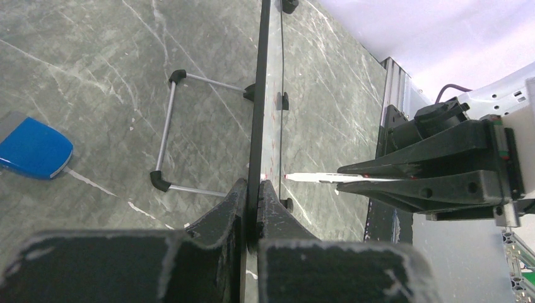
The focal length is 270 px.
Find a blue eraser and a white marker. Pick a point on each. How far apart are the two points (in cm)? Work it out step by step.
Blue eraser: pixel (36, 148), depth ≈ 22.3 cm
White marker: pixel (301, 177), depth ≈ 26.5 cm
Difference across the image ≈ 22.7 cm
Depth difference = 26.5 − 22.3 = 4.2 cm
Straight-line distance = √(difference across the image² + depth difference²) = √(22.7² + 4.2²) = 23.1 cm
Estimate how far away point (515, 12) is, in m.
0.573
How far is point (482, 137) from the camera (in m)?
0.189
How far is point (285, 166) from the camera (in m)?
0.393
